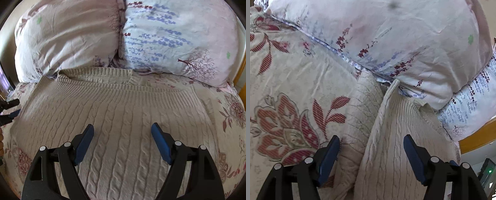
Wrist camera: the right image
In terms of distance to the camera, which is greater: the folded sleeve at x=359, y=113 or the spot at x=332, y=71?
spot at x=332, y=71
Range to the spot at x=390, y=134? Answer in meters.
0.161
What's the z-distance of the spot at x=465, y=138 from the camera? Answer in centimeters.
127.4
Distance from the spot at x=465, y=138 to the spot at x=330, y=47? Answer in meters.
1.943
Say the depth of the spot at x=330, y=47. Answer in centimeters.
17.8
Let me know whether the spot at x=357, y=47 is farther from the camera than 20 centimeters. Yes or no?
no
